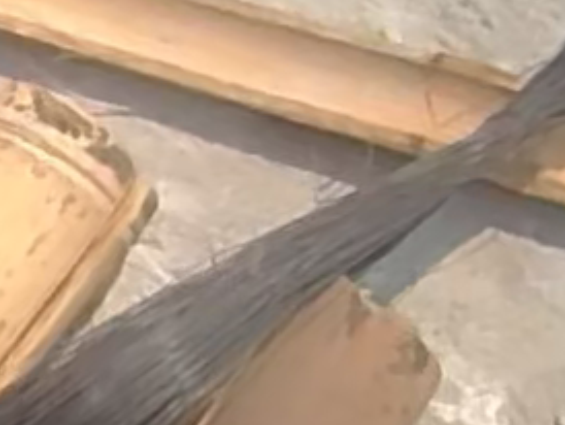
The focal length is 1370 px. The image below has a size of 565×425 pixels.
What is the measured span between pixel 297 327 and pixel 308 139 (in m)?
0.20

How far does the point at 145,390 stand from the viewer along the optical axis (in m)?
0.50

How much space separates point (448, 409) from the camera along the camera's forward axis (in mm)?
674

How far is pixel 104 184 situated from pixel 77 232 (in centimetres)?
2.3

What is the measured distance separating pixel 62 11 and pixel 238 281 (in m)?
0.27

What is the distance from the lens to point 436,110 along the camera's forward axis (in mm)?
711

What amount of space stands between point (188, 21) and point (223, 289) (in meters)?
0.26

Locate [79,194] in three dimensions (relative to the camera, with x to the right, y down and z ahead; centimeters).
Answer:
(-8.4, -0.7, 56.5)

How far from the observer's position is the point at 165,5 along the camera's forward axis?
75.1 cm

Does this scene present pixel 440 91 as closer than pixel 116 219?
No

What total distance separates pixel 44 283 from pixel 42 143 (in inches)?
2.28

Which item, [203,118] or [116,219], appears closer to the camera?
[116,219]

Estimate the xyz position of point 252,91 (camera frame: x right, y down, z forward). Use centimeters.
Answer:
(-1.6, -6.3, 72.0)

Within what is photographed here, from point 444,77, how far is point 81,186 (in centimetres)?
23.8

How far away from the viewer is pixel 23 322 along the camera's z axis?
554mm

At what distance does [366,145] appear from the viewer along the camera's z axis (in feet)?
2.34

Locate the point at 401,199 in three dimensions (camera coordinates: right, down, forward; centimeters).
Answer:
(4.9, -0.6, 57.3)

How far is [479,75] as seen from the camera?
0.72 m

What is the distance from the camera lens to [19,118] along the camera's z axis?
0.57m

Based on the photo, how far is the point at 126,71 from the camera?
72.2cm
